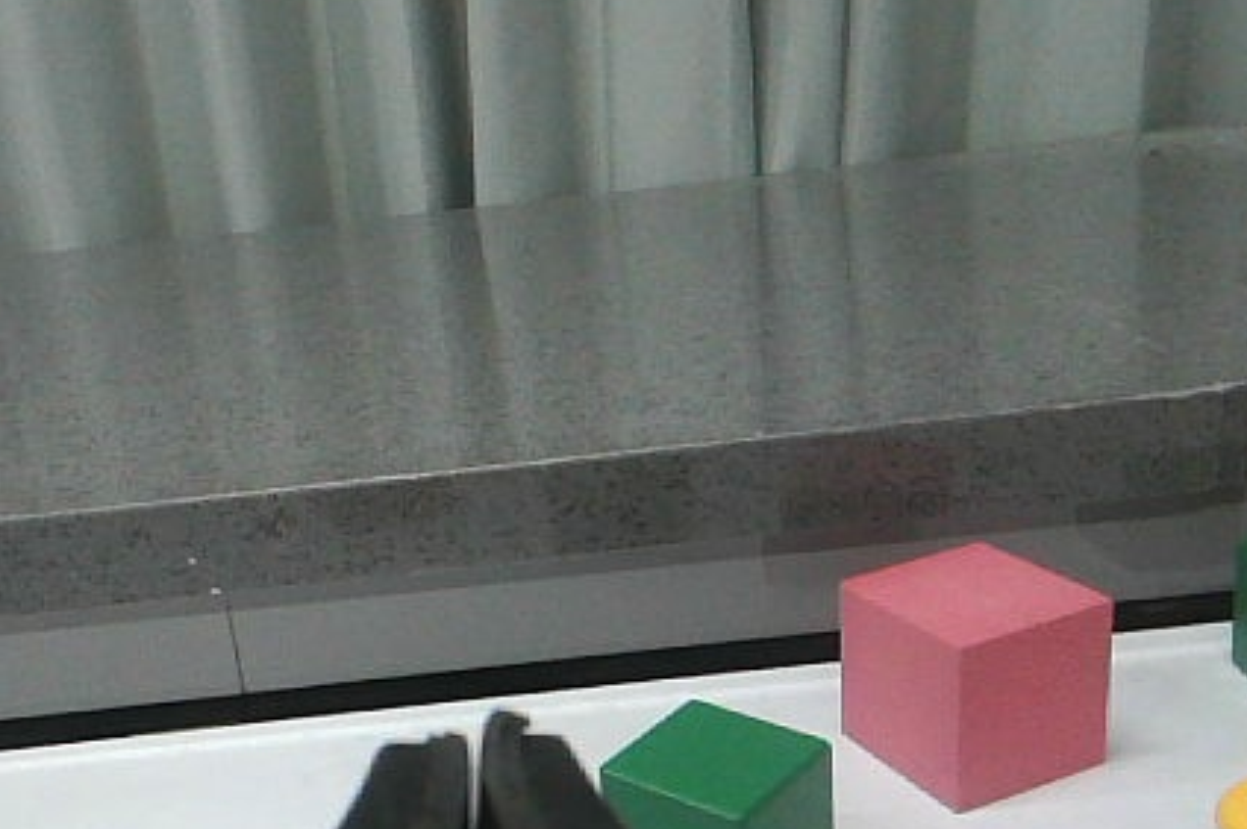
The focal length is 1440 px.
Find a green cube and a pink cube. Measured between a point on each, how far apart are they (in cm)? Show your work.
Green cube: pixel (724, 792), depth ~ 39.8 cm
Pink cube: pixel (974, 651), depth ~ 44.3 cm
Gap in the image plane ~ 9.1 cm
Depth gap = 44.3 - 39.8 = 4.5 cm
Distance = sqrt(gap in the image plane**2 + depth gap**2) = sqrt(9.1**2 + 4.5**2) = 10.2 cm
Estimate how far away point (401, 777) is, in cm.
11.3
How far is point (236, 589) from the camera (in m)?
0.550
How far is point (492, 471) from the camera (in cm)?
53.0
